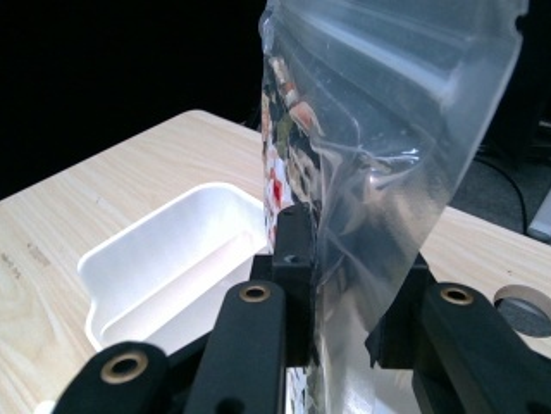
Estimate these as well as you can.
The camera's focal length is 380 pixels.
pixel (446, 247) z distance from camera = 346 mm
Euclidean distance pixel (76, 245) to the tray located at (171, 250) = 169 mm
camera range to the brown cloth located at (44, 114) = Not in the image
